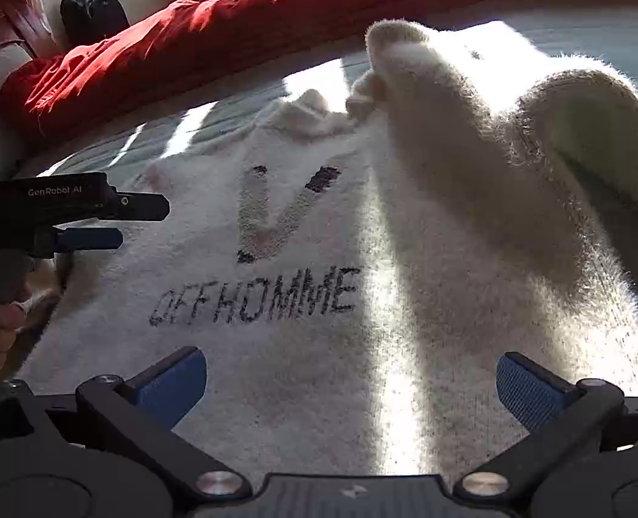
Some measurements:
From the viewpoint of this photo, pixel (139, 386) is 0.095 m away.
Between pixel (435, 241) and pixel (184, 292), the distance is 0.177 m.
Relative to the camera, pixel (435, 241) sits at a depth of 0.256 m.
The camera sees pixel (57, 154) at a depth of 0.930 m.
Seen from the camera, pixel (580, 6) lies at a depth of 0.493 m.
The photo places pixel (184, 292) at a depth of 0.313 m.
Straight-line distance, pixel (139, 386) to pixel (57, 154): 1.056 m.
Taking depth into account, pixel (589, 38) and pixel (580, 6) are 0.148 m apart.
